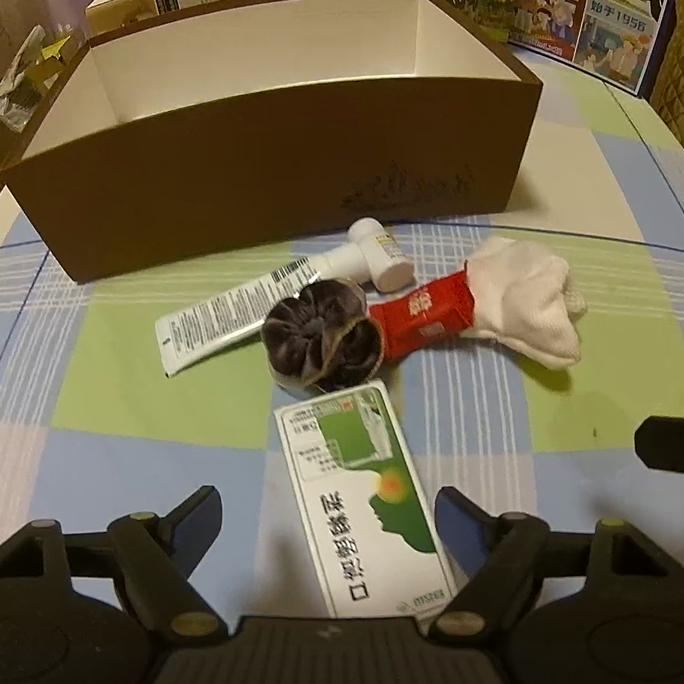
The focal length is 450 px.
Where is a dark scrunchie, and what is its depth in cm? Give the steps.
Pixel: (320, 344)
Edge pixels: (267, 354), (374, 321)
Apparent size = sqrt((374 - 267)**2 + (354 - 321)**2) = 112 px
Actual size ~ 6.1 cm
Depth = focal length * actual size / apparent size = 450 * 6.1 / 112 = 24.5 cm
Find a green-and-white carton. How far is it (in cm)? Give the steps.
Pixel: (360, 484)
Edge pixels: (302, 525), (423, 490)
Apparent size = sqrt((423 - 302)**2 + (525 - 490)**2) = 126 px
Actual size ~ 5.6 cm
Depth = focal length * actual size / apparent size = 450 * 5.6 / 126 = 20.0 cm
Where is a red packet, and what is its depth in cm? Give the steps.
Pixel: (424, 315)
Edge pixels: (414, 289), (437, 341)
Apparent size = sqrt((437 - 414)**2 + (341 - 289)**2) = 57 px
Actual size ~ 3.2 cm
Depth = focal length * actual size / apparent size = 450 * 3.2 / 57 = 25.3 cm
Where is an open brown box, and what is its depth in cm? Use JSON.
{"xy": [270, 163], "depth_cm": 25.0}
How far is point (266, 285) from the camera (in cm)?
28.0
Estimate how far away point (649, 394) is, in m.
0.24
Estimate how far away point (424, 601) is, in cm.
17.4
